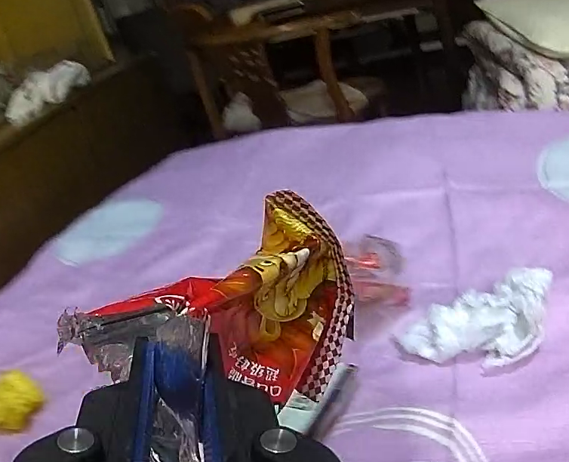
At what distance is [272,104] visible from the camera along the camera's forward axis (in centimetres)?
115.9

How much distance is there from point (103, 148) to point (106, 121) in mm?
83

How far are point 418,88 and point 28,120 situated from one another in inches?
78.30

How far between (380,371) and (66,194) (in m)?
0.718

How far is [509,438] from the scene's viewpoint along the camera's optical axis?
0.221 meters

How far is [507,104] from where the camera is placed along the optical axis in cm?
103.4

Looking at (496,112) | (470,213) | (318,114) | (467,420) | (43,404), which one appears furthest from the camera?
(318,114)

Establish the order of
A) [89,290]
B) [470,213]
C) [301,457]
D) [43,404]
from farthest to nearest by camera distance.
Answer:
1. [89,290]
2. [470,213]
3. [43,404]
4. [301,457]

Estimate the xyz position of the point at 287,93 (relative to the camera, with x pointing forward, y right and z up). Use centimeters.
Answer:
(134.2, 1.8, 40.5)

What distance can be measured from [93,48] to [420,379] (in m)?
1.456

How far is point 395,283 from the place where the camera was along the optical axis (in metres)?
0.331

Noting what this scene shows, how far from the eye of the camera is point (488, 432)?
0.229 m

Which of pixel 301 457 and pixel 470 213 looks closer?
pixel 301 457

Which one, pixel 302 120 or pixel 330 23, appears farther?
pixel 302 120

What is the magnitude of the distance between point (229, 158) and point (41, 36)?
42.89 inches

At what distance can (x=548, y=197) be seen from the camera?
15.78 inches

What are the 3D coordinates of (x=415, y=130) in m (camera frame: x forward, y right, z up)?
(0.595, 0.178, 0.131)

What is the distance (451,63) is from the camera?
1710mm

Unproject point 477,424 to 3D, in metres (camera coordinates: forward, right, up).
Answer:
(0.235, 0.116, -0.107)

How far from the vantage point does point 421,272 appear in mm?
363

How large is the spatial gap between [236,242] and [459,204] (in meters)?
0.229

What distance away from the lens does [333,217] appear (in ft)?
1.519

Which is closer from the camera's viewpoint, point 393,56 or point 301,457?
point 301,457
